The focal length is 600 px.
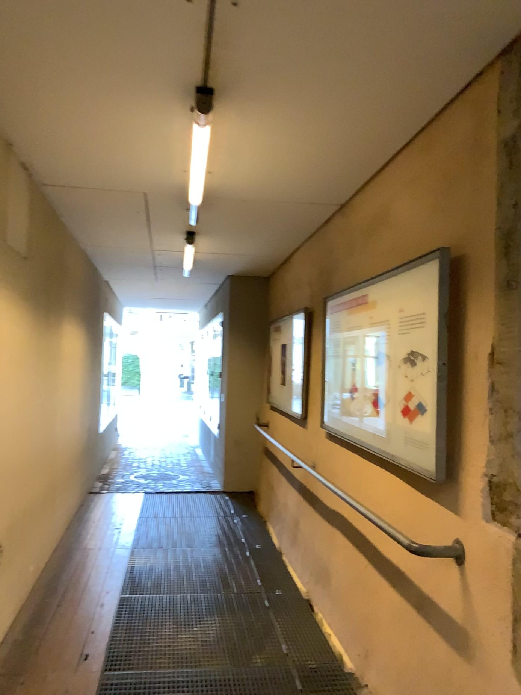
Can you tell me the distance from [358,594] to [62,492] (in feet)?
9.01

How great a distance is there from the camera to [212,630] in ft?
11.3

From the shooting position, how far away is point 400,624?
261cm

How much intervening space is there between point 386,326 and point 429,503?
86 cm

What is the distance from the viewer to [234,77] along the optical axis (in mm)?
2210

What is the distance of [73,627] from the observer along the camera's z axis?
3.41 meters

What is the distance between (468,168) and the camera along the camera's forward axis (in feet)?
7.28

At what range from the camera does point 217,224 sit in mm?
4505

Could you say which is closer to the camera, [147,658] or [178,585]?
[147,658]

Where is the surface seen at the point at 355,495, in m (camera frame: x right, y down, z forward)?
(0.52, 0.80, 3.30)

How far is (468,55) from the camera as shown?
2.03 m

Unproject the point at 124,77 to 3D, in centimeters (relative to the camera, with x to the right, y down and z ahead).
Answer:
(-51, -100, 223)

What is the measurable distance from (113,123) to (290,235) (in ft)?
7.99

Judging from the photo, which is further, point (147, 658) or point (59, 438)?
point (59, 438)

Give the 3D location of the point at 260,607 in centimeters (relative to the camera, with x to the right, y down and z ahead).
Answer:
(0, 163, 380)

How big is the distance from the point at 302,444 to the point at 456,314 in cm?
271

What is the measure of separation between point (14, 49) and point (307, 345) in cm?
306

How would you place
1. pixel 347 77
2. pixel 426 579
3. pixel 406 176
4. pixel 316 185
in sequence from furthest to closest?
1. pixel 316 185
2. pixel 406 176
3. pixel 426 579
4. pixel 347 77

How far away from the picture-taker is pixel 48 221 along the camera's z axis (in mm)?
4141

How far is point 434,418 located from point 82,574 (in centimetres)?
298

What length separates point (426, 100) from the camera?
236 cm

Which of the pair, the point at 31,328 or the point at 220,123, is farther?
the point at 31,328

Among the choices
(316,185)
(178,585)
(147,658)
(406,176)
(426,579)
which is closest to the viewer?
(426,579)
